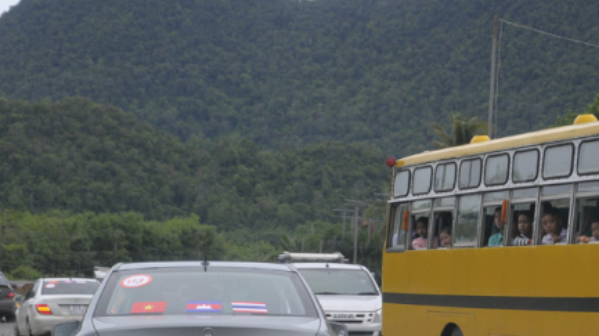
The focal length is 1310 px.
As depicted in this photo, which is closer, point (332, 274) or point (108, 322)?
point (108, 322)

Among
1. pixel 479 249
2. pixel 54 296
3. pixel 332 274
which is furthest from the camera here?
pixel 54 296

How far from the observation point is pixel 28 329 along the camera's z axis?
2673cm

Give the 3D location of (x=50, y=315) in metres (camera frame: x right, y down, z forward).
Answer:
(-4.94, 2.94, 26.12)

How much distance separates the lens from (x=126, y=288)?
825 cm

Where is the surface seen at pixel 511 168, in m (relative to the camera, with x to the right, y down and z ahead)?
(2.10, 0.00, 12.97)

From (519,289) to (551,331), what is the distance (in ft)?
2.54

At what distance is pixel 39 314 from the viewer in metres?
26.1

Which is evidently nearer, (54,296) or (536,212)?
(536,212)

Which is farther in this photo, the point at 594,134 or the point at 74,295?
the point at 74,295

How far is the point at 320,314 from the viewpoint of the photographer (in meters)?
8.11

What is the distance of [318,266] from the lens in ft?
73.7

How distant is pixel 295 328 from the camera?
7.63m

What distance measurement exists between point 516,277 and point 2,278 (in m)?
30.6

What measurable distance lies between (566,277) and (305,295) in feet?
12.8

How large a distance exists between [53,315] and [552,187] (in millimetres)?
15998

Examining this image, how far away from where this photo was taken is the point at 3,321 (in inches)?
1636

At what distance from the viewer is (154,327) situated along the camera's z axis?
24.4ft

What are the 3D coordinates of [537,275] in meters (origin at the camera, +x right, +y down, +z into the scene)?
(2.20, 1.00, 12.05)

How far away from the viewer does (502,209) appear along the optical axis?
42.5 ft

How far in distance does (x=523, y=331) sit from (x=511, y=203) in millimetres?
1310

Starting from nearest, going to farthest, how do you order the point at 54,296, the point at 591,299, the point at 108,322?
the point at 108,322 → the point at 591,299 → the point at 54,296

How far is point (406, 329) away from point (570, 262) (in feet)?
13.9
